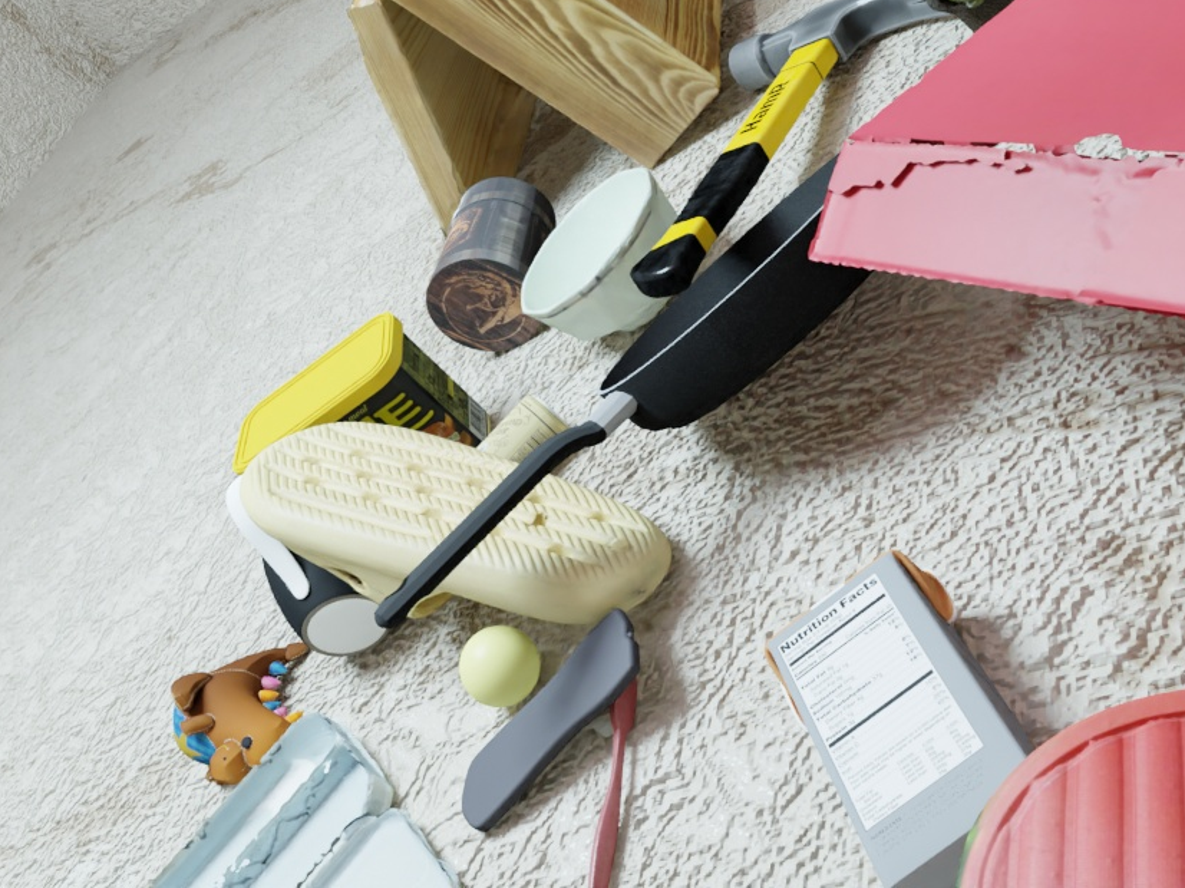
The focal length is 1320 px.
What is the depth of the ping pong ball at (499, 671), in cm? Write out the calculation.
Edge pixels: (457, 666), (541, 666)
Actual size ≈ 4.2 cm
Size in pixels = 541 - 457 = 84 px
Depth = focal length * actual size / size in pixels = 1320 * 4.2 / 84 = 66.0 cm
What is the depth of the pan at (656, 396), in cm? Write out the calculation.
Edge pixels: (375, 623), (816, 226)
Actual size ≈ 29.0 cm
Size in pixels = sqrt((816 - 375)^2 + (623 - 226)^2) = 593 px
Depth = focal length * actual size / size in pixels = 1320 * 29.0 / 593 = 64.6 cm
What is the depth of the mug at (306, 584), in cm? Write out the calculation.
Edge pixels: (226, 493), (383, 640)
Actual size ≈ 12.5 cm
Size in pixels = sqrt((383 - 226)^2 + (640 - 493)^2) = 215 px
Depth = focal length * actual size / size in pixels = 1320 * 12.5 / 215 = 76.7 cm
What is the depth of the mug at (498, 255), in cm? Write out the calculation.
Edge pixels: (491, 177), (491, 352)
Actual size ≈ 12.6 cm
Size in pixels = 352 - 177 = 175 px
Depth = focal length * actual size / size in pixels = 1320 * 12.6 / 175 = 95.0 cm
